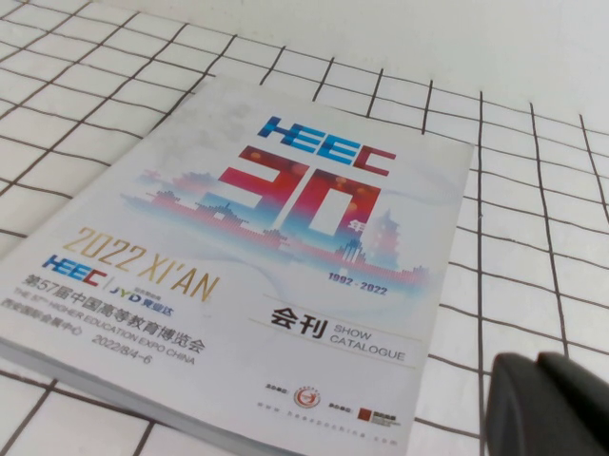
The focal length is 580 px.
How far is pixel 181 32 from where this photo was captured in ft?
1.818

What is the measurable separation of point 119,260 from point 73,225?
0.037 m

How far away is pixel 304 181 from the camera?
387 mm

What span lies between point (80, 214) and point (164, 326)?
0.094 metres

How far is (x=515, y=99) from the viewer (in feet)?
1.852

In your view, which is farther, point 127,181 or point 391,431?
point 127,181

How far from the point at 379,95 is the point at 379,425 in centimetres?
34.9

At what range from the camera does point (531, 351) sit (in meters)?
0.328

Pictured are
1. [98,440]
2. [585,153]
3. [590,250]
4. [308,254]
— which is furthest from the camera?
[585,153]

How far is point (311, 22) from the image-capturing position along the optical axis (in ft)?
1.817

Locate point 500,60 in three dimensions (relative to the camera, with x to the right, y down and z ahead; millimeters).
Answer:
(185, -170, 547)

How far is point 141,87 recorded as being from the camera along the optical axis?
0.469 metres

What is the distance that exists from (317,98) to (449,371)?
285mm

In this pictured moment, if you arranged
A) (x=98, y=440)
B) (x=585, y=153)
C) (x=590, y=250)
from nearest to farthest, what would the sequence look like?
(x=98, y=440) < (x=590, y=250) < (x=585, y=153)

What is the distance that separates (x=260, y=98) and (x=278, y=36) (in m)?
0.136

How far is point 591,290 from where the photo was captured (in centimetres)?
37.7

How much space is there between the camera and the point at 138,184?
1.167 feet

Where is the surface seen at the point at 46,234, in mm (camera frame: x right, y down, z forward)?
(-138, -3, 313)

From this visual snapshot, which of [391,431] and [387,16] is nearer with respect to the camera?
[391,431]

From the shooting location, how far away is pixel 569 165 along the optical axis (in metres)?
0.491

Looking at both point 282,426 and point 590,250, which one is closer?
point 282,426

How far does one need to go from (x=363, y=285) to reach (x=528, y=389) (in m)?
0.225

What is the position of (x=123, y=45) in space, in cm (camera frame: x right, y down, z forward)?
(-15.9, -17.4, 51.7)
